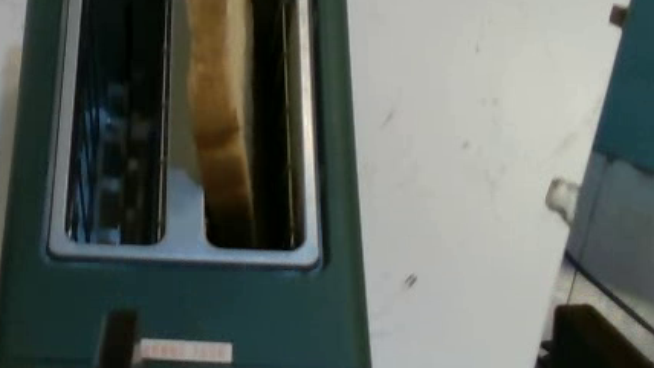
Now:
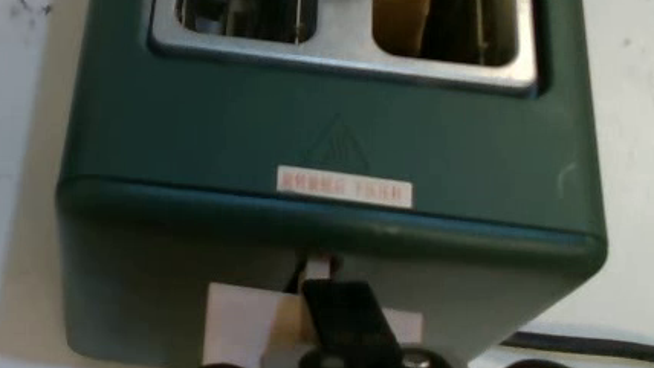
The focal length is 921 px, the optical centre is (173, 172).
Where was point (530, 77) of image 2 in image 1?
[317, 255]
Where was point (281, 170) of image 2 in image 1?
[143, 342]
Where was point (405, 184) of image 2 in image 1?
[227, 344]
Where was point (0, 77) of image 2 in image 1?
out of view
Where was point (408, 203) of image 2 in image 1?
[229, 359]
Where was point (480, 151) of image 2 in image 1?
[280, 316]
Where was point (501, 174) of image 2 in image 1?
[294, 332]
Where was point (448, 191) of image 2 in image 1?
[257, 347]
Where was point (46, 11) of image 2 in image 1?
out of view
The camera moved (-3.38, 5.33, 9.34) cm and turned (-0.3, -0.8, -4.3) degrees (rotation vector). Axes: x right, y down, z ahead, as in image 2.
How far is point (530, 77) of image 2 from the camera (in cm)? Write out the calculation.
Same point in image 1: (317, 255)
Lens distortion: small
With the camera's turn undone = (317, 255) rotated by (0.3, 0.8, 4.3) degrees = (324, 261)
Shift in x = 324 − 530 = -206 px
Pixels from centre = 324 − 173 = 151 px
Depth = (focal length × move right − pixels from centre × move ahead) ÷ shift = (921 × (-3.38) − 151 × 9.34) ÷ (-206) = (-3112.98 − 1410.34) ÷ (-206) = -4523.32 ÷ (-206) = 22.0 cm
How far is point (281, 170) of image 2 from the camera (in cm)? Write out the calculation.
Same point in image 1: (143, 342)
Lens distortion: small
With the camera's turn undone = (143, 342) rotated by (0.3, 0.8, 4.3) degrees = (143, 335)
Shift in y = 335 − 170 = 165 px
Pixels from centre = 335 − 172 = 163 px
Depth = (focal length × move down − pixels from centre × move ahead) ÷ shift = (921 × 5.33 − 163 × 9.34) ÷ 165 = (4908.93 − 1522.42) ÷ 165 = 3386.51 ÷ 165 = 20.5 cm
